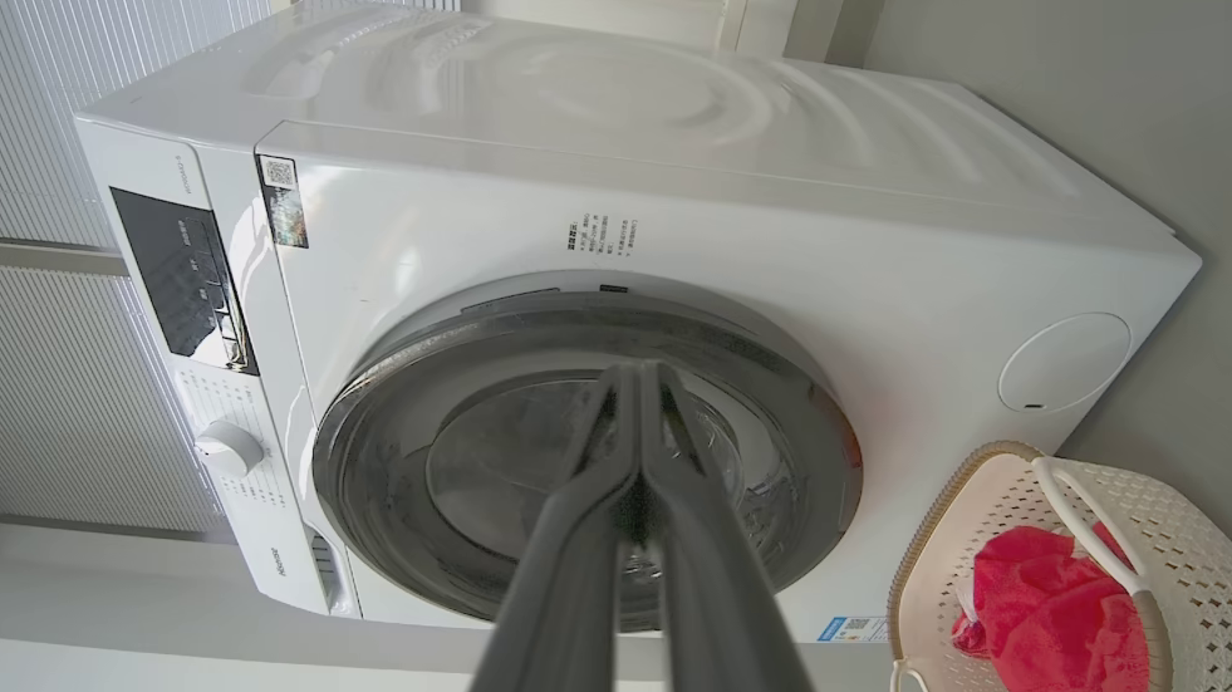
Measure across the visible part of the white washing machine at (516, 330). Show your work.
Physical size: about 72.0 cm
Edge pixels: (140, 279), (1088, 408)
Size in pixels = sqrt((1088 - 140)^2 + (408 - 279)^2) = 957 px
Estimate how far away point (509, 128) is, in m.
0.435
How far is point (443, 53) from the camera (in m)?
0.570
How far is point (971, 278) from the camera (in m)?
0.424
